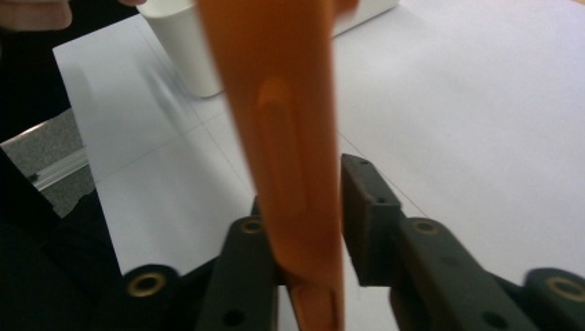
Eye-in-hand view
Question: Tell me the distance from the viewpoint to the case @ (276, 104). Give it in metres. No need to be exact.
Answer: ~0.05 m

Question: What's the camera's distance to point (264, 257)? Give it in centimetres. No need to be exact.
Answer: ~7 cm

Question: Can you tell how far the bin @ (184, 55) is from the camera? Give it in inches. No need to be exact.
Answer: ~10 in

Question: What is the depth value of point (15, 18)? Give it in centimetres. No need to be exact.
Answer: ~13 cm

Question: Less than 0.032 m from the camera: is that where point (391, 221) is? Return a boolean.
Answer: False

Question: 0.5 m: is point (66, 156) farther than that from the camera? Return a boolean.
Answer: True

